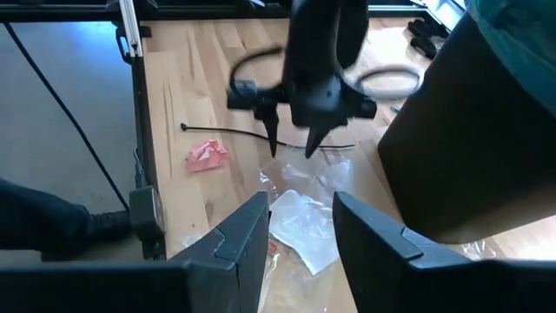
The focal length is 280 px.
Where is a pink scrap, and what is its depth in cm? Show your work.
Location: (207, 156)
Endpoints: (186, 160), (225, 151)
Span in the image = sqrt((225 - 186)^2 + (160 - 151)^2) = 40 px
Actual span: about 5.7 cm
Depth = focal length * actual span / span in the image = 280 * 5.7 / 40 = 39.9 cm
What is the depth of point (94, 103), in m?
1.339
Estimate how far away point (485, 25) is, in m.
0.244
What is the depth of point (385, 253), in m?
0.066
